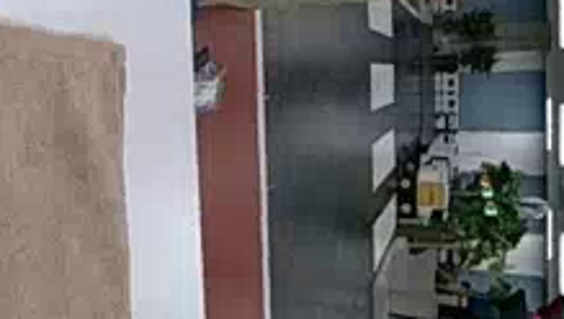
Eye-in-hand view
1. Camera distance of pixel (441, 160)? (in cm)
935.1
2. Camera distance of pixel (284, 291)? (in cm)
364.2
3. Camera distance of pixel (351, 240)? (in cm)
571.7
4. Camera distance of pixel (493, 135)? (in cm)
1284.9
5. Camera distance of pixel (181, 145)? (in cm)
52.5
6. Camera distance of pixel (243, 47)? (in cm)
285.1
